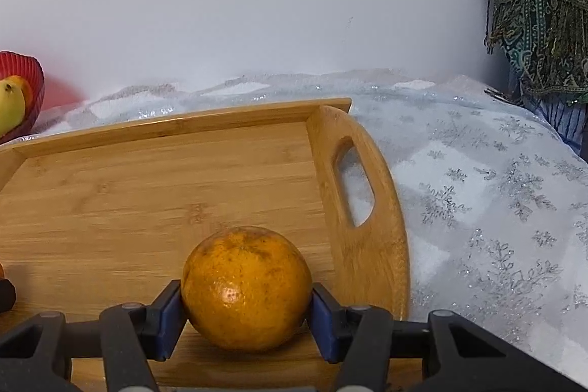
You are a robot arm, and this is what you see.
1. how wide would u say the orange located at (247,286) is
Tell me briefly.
4.5 cm, roughly.
